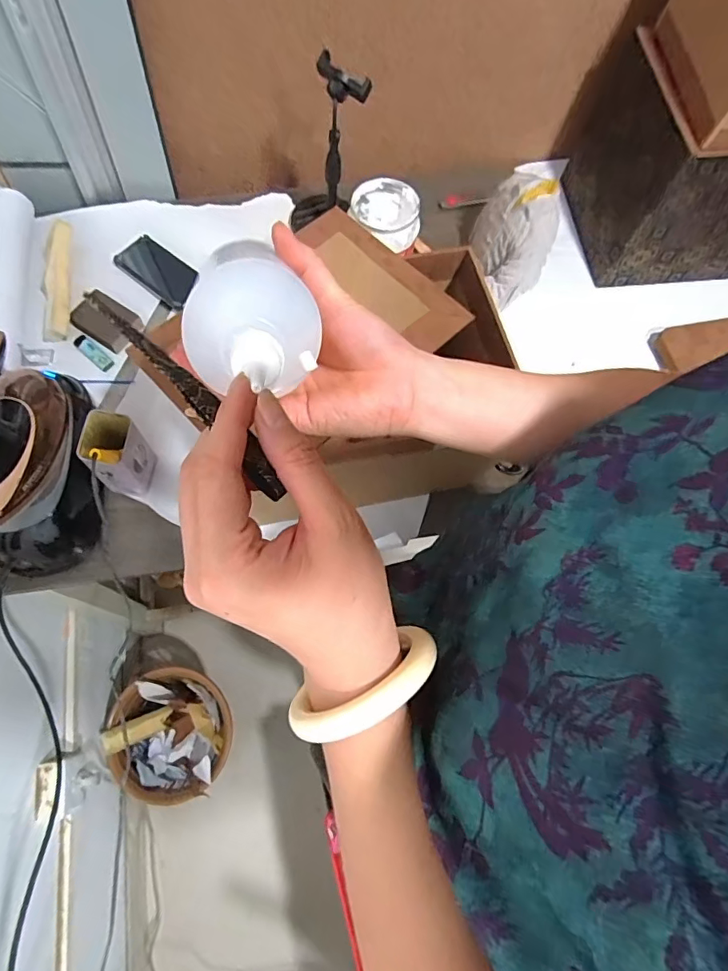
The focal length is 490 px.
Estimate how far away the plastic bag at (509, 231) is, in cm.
81.1
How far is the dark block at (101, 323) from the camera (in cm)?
82.5
